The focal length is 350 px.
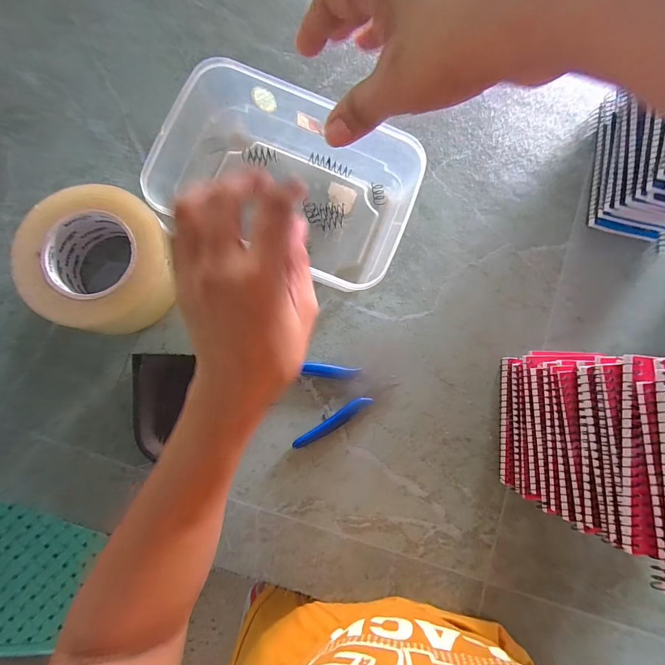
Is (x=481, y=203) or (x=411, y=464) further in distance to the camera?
(x=481, y=203)

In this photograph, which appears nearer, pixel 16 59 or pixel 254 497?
pixel 254 497

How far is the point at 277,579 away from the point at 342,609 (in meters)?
0.07

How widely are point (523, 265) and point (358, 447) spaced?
0.909 ft

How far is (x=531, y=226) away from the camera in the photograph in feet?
1.33

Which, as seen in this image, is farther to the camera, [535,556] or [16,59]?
[16,59]

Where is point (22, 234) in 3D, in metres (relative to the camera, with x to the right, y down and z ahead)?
(-0.296, -0.093, 0.339)

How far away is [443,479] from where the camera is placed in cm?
35.7

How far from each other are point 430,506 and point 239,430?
0.833 ft

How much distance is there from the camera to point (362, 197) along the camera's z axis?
0.39 m

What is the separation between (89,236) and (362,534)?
426mm

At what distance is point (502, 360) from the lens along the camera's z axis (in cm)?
37.5

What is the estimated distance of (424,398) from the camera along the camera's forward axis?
0.37m

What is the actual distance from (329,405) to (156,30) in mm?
492

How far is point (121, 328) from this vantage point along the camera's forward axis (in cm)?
34.4

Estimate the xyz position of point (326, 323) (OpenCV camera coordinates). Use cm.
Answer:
(-0.6, -0.9, 37.5)

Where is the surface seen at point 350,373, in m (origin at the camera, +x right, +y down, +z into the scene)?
(0.020, 0.044, 0.367)

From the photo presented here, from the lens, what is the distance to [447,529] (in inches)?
13.80

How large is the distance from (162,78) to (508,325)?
1.619 feet

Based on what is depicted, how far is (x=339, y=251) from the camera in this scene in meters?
0.39

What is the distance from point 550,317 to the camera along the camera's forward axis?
38.6 cm
